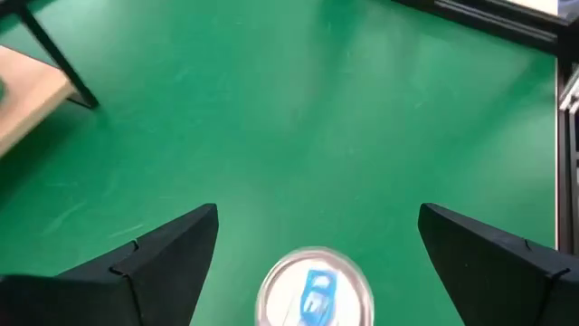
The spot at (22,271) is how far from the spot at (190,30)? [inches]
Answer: 13.2
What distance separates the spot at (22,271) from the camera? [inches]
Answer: 10.2
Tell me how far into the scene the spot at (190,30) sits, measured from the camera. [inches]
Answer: 16.1
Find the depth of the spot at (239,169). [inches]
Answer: 12.7
